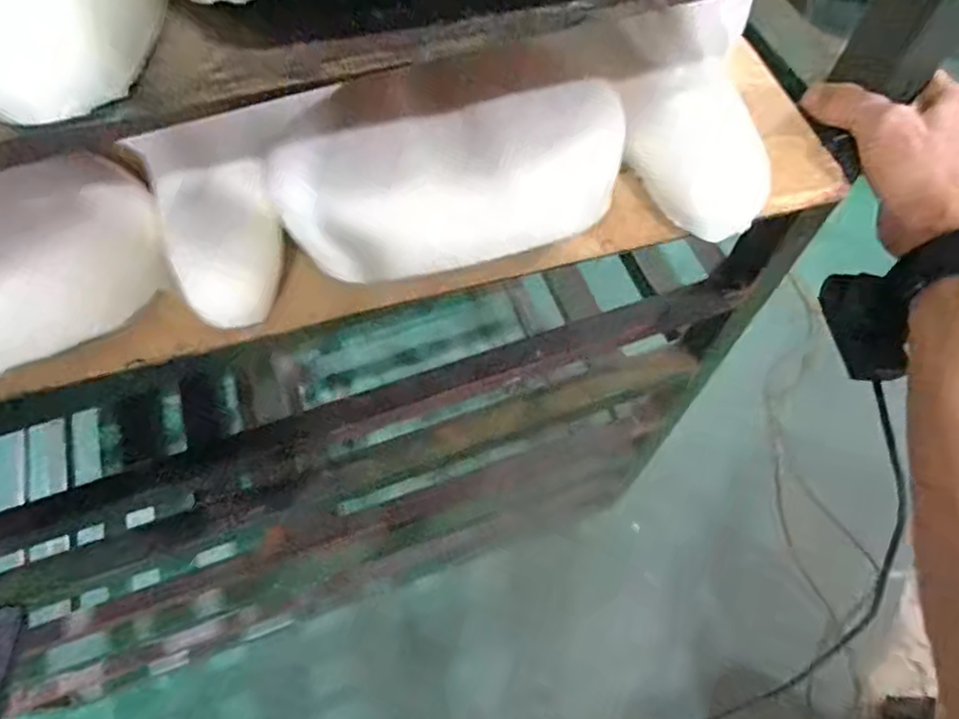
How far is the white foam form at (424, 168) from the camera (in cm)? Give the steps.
Endpoints: (273, 203), (625, 130)
Real span ~ 19.0 cm
Apparent span = sqrt((625 - 273)**2 + (203 - 130)**2) = 359 px
Focal length ~ 600 px
Distance from the camera = focal length * real span / apparent span = 600 * 19.0 / 359 = 31.8 cm
